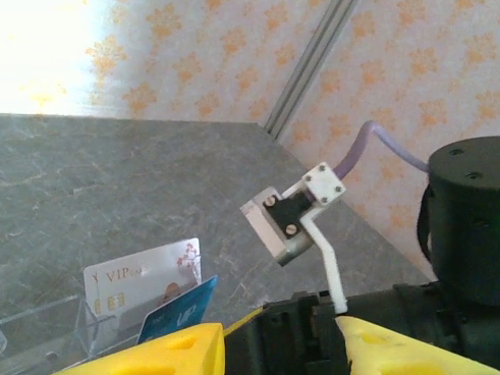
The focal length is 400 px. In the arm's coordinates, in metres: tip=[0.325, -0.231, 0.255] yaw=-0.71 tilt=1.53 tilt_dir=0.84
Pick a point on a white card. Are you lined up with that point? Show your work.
White card: at (127, 286)
Spot straight below the gripper: below the picture
Error right in the picture ≈ -0.039 m
Error up in the picture ≈ 0.134 m
Picture right, in the arm's axes = (cos(yaw), sin(yaw)) = (cos(-0.71), sin(-0.71)) = (0.758, -0.652)
Picture up, in the arm's axes = (-sin(yaw), cos(yaw)) = (0.652, 0.758)
Move = error right × picture right + error up × picture up = -0.039 × (0.758, -0.652) + 0.134 × (0.652, 0.758) = (0.058, 0.127) m
New position = tip + move = (0.325, -0.231) + (0.058, 0.127) = (0.383, -0.104) m
Length of the move = √(0.058² + 0.127²) = 0.140 m
Lined up (within 0.02 m)? 0.140 ≥ 0.02, so no
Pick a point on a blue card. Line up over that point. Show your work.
Blue card: at (183, 312)
Spot straight below the gripper: below the picture
Error right in the picture ≈ 0.003 m
Error up in the picture ≈ 0.141 m
Picture right, in the arm's axes = (cos(yaw), sin(yaw)) = (cos(-0.71), sin(-0.71)) = (0.758, -0.652)
Picture up, in the arm's axes = (-sin(yaw), cos(yaw)) = (0.652, 0.758)
Move = error right × picture right + error up × picture up = 0.003 × (0.758, -0.652) + 0.141 × (0.652, 0.758) = (0.094, 0.105) m
New position = tip + move = (0.325, -0.231) + (0.094, 0.105) = (0.419, -0.126) m
Length of the move = √(0.094² + 0.105²) = 0.141 m
Lined up before moving (within 0.02 m)? 0.141 ≥ 0.02, so no
